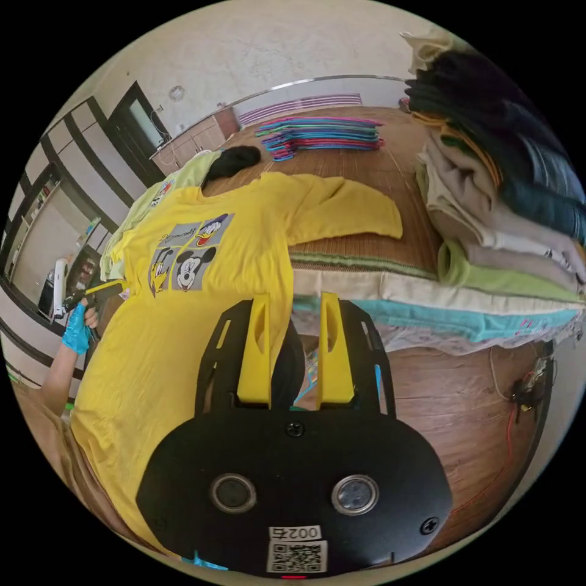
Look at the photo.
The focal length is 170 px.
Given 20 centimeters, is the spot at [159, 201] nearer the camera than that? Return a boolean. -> False
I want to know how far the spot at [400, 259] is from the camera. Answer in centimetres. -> The spot at [400, 259] has a depth from the camera of 20.4 centimeters.
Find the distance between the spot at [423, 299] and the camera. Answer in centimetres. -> The range from the camera to the spot at [423, 299] is 18.1 centimeters.
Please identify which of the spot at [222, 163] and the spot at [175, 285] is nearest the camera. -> The nearer to the camera, of the spot at [222, 163] and the spot at [175, 285], is the spot at [175, 285].
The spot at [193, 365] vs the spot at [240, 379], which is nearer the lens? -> Between the spot at [193, 365] and the spot at [240, 379], the one that comes first in depth is the spot at [240, 379].
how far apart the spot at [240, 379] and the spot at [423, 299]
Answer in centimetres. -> The Euclidean distance from the spot at [240, 379] to the spot at [423, 299] measures 22.1 centimeters.
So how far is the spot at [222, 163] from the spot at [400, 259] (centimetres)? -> The spot at [222, 163] and the spot at [400, 259] sit about 62.0 centimeters from each other.
